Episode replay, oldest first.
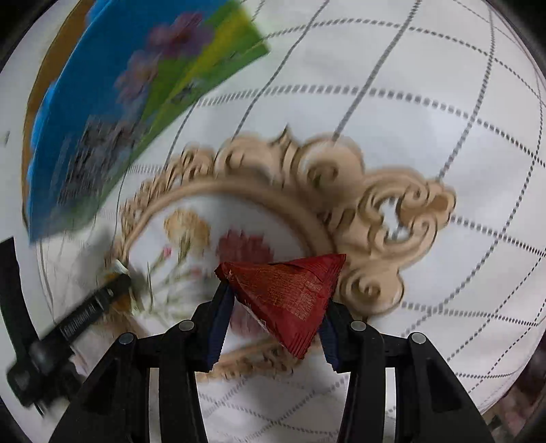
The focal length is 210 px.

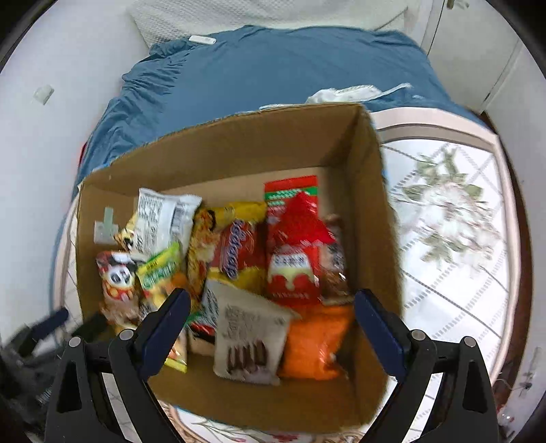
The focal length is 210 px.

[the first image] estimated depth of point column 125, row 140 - 12.8 centimetres.
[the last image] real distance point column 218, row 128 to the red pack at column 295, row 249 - 12.9 centimetres.
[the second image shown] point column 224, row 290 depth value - 17.0 centimetres.
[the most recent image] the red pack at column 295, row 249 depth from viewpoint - 20.1 centimetres.
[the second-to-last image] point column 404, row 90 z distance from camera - 7.3 centimetres.
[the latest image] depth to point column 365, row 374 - 13.9 centimetres.
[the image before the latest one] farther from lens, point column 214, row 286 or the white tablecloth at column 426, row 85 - Point column 214, row 286.
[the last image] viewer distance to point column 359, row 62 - 56.1 centimetres.
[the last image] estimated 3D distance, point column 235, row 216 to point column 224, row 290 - 8.4 centimetres.
